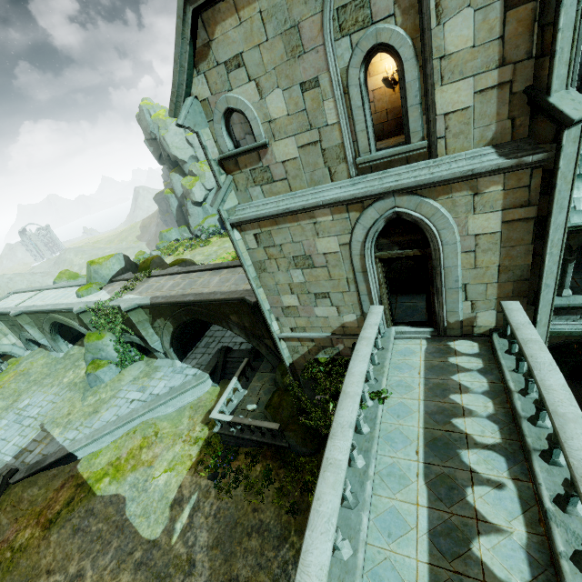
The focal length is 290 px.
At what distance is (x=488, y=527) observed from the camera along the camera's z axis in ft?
14.5

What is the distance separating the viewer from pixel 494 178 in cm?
590

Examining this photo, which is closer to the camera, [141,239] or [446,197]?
[446,197]

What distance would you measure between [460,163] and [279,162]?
13.4 ft

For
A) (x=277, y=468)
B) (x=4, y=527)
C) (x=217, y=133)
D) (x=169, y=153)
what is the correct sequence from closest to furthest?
1. (x=217, y=133)
2. (x=277, y=468)
3. (x=4, y=527)
4. (x=169, y=153)

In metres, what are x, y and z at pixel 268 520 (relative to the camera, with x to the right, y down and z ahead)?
(-0.84, 8.69, 11.02)

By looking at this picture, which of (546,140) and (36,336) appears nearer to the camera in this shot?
(546,140)

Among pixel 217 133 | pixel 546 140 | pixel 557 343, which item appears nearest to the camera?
pixel 546 140

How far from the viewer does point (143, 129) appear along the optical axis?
52.5m

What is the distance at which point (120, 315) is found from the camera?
61.9 feet

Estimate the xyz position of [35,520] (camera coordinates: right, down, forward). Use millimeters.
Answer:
(-12155, 10942, 13867)

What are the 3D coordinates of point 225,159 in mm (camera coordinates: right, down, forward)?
(-1766, -3519, 7793)

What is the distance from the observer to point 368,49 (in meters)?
5.62

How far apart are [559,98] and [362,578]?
8.31 metres

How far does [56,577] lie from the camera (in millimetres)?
12047

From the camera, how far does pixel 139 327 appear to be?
18125mm

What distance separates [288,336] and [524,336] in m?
6.76

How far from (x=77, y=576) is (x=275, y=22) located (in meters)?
19.7

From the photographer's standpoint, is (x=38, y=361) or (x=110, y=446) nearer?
(x=110, y=446)

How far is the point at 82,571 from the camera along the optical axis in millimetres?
11781

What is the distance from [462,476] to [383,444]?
1.41 m

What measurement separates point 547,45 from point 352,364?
6382 mm

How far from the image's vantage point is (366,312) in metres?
8.81
